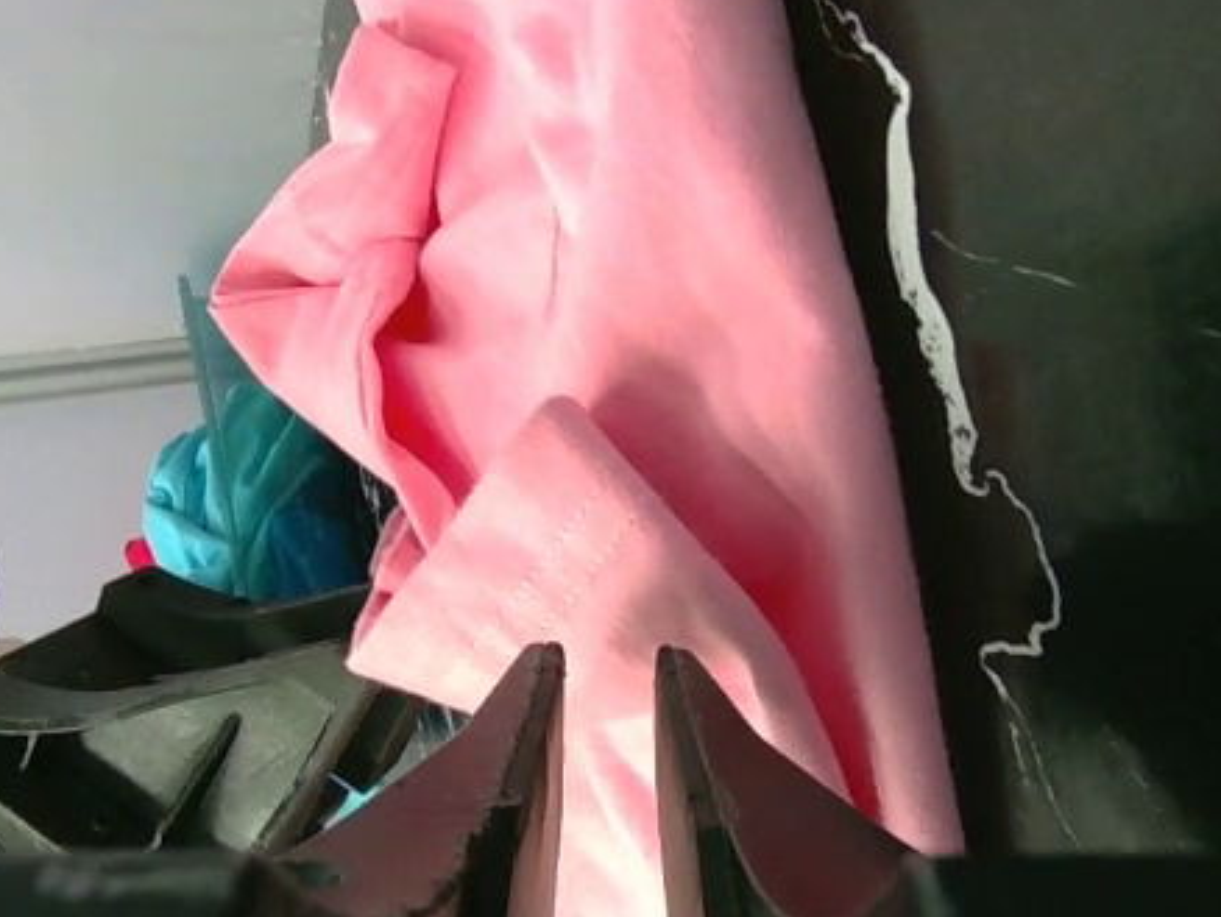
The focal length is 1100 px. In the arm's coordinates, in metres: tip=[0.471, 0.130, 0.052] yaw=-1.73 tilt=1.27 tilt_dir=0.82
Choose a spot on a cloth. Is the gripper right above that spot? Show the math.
Cloth: at (486, 218)
Going straight down, the gripper lands at: (771, 644)
Gap right in the picture: about -0.103 m
Gap up in the picture: about 0.056 m
Picture right, in the arm's axes = (cos(yaw), sin(yaw)) = (cos(-1.73), sin(-1.73)) = (-0.159, -0.987)
Picture up, in the arm's axes = (-sin(yaw), cos(yaw)) = (0.987, -0.159)
Move = gap right * picture right + gap up * picture up = -0.103 * (-0.159, -0.987) + 0.056 * (0.987, -0.159) = (0.072, 0.093) m
New position = tip + move = (0.471, 0.130) + (0.072, 0.093) = (0.543, 0.223) m
Distance to move = sqrt(0.072^2 + 0.093^2) = 0.118 m
Lined up (within 0.02 m)? 0.118 >= 0.02, so no
